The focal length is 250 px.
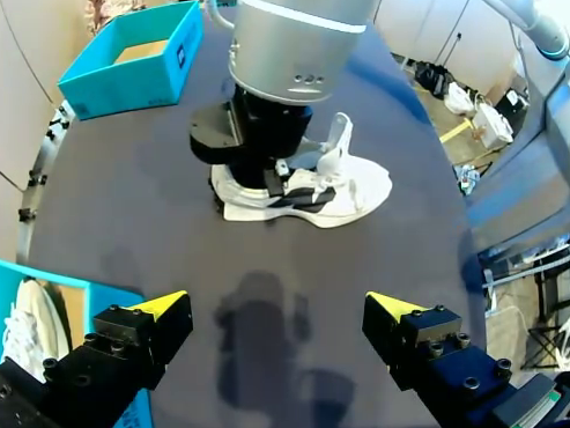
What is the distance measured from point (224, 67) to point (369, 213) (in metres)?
0.502

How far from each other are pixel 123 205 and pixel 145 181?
62mm

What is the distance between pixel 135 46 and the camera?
1.878 ft

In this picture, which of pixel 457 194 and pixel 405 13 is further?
pixel 405 13

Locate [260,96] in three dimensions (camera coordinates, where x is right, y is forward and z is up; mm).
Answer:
(-18, 171, 89)

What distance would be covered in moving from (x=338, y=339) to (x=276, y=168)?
26.4cm

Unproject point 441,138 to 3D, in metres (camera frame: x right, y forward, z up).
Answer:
(1.285, 1.639, 0.603)

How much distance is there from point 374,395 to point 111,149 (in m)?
0.681

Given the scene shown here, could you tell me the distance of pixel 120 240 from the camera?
1.150 feet

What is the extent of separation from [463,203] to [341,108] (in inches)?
14.12

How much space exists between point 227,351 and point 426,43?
8.972 feet

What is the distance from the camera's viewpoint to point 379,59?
2.091ft

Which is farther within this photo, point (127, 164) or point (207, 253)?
point (127, 164)

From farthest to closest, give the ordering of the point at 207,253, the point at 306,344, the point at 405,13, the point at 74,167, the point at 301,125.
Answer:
the point at 405,13
the point at 74,167
the point at 207,253
the point at 306,344
the point at 301,125

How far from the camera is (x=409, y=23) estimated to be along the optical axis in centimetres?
152.1

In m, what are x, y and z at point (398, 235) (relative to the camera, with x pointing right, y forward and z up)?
(0.203, 0.405, -0.040)

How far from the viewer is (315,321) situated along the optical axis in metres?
0.339

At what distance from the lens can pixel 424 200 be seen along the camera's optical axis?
440mm

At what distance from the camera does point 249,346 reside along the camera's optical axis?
1.034 feet

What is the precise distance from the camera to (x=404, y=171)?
0.461m

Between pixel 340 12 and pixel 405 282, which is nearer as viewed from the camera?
pixel 340 12

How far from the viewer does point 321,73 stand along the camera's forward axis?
0.154 m

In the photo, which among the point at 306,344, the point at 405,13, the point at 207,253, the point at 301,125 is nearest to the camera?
the point at 301,125
